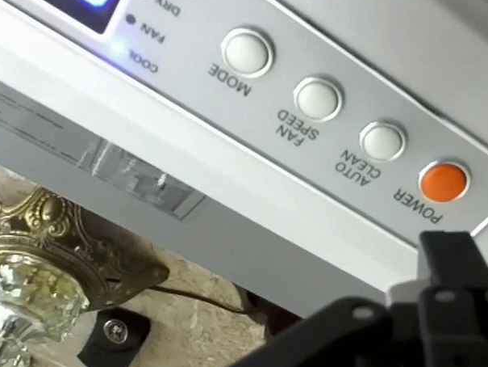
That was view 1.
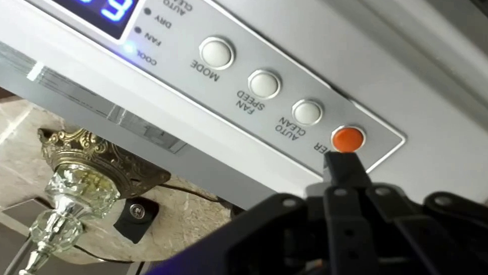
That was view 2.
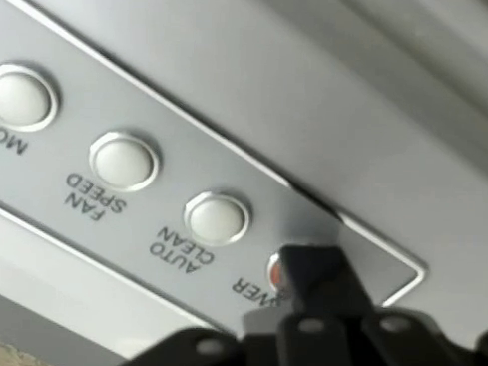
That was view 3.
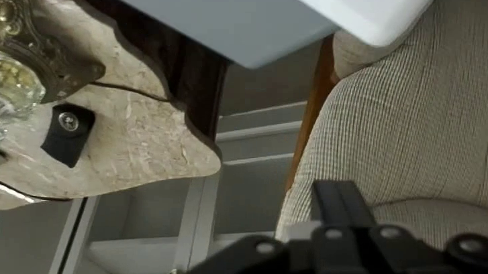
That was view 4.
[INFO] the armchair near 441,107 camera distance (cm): 69.7
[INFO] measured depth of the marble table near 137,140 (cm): 89.1
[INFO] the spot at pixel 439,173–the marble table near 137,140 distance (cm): 51.1
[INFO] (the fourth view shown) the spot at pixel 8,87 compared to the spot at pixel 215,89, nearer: spot at pixel 8,87
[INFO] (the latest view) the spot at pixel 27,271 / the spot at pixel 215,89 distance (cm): 96.0
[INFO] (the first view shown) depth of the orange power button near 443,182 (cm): 19.9
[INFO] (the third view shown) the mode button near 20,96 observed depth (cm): 15.3
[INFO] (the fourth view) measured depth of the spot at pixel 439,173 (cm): 67.7
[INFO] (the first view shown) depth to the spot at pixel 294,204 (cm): 21.5
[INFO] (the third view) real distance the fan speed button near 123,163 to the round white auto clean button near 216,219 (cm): 2.6
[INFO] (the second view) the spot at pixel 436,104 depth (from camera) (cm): 17.3
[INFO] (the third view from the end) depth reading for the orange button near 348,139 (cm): 18.7
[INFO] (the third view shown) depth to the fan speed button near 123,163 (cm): 16.3
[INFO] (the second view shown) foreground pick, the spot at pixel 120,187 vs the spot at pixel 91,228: spot at pixel 120,187
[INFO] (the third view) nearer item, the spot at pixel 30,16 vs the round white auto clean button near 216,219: spot at pixel 30,16
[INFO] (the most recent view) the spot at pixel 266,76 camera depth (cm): 156.8
